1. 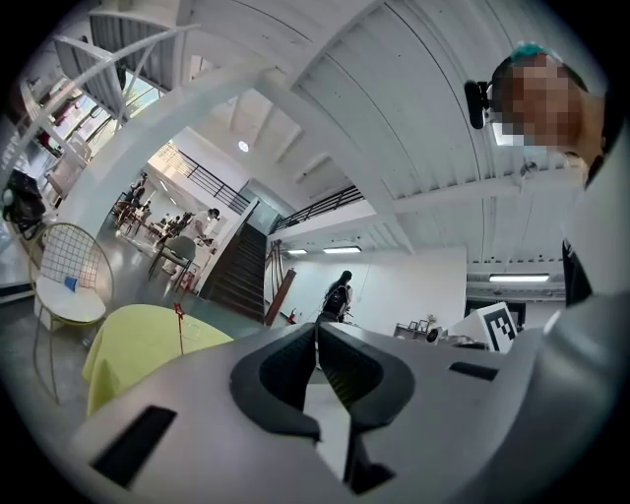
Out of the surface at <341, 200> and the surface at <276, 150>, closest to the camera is the surface at <341, 200>.
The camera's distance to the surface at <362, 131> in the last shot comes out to 4.3 feet.
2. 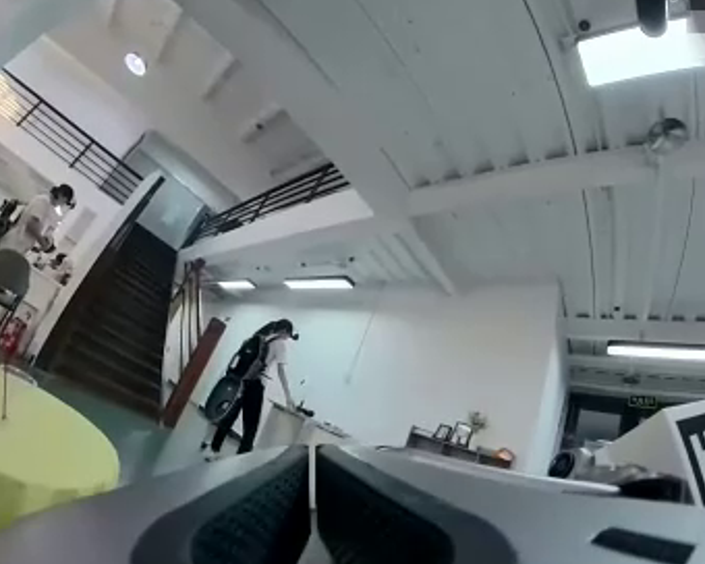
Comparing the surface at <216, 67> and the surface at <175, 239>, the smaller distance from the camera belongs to the surface at <216, 67>.
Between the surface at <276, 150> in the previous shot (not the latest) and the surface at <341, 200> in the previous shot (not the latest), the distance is 15.7 feet.
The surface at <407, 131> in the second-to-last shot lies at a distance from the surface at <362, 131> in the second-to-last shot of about 1.5 feet.
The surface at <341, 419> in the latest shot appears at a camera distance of 9.9 feet.
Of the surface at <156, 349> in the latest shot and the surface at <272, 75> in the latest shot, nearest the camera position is the surface at <272, 75> in the latest shot.
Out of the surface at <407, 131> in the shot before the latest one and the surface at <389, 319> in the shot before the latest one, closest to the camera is the surface at <407, 131> in the shot before the latest one.
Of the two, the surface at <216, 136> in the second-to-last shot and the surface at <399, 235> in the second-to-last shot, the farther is the surface at <216, 136> in the second-to-last shot.
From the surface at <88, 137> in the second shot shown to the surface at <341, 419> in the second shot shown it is 22.7 feet.
